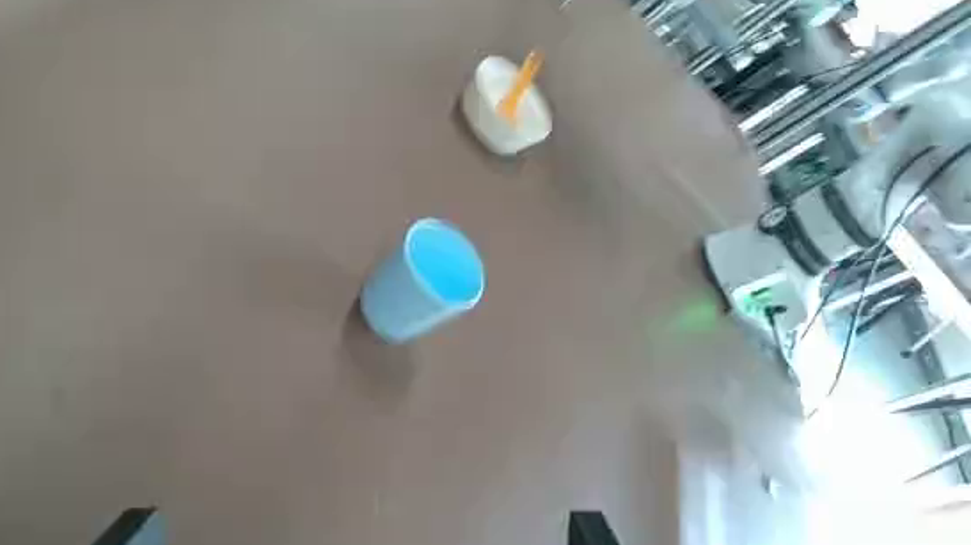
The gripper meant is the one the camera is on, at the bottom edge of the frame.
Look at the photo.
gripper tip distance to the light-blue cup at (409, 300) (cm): 37.9
